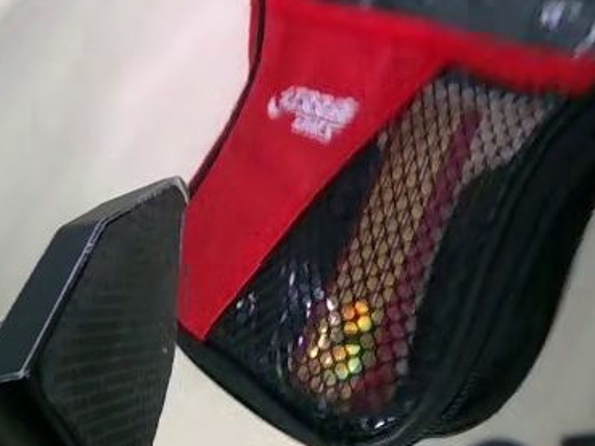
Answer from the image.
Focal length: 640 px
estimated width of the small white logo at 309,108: 1.3 cm
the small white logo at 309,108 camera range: 18.7 cm
